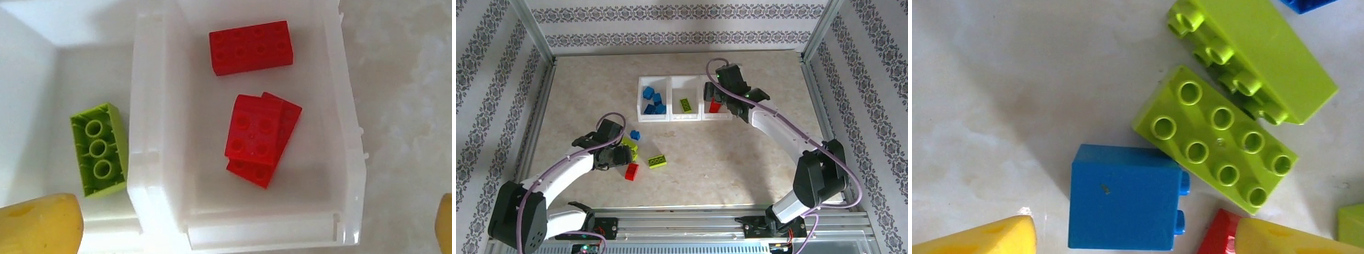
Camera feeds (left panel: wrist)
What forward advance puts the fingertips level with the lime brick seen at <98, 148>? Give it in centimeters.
15.1 cm
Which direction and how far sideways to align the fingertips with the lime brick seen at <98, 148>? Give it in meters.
0.119 m to the left
